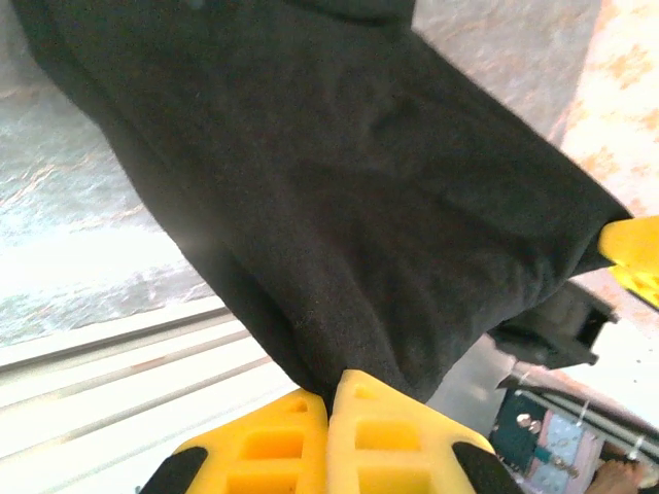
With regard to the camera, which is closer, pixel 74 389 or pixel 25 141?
pixel 25 141

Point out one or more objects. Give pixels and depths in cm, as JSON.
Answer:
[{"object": "cloth", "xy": [340, 195], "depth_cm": 21.9}]

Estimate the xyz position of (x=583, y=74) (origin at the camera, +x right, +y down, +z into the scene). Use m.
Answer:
(0.397, -0.266, 0.615)

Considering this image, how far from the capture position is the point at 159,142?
175 mm

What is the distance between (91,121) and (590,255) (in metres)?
0.254

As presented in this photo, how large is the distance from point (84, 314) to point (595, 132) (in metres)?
0.704

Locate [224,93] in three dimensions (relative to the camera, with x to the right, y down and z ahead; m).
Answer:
(-0.051, -0.079, 0.206)

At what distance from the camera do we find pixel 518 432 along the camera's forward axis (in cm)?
75.3

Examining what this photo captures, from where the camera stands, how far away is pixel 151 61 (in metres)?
0.184

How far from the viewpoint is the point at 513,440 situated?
2.493 ft

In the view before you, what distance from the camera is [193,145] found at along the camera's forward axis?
0.583 feet

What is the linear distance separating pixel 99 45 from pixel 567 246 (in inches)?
9.45

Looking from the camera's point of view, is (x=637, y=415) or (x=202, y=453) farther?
(x=637, y=415)

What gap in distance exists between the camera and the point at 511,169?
227 millimetres

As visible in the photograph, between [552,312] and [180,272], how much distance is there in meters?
0.331

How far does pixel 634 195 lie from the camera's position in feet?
1.922

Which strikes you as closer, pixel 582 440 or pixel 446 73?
pixel 446 73

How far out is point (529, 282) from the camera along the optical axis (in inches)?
8.27
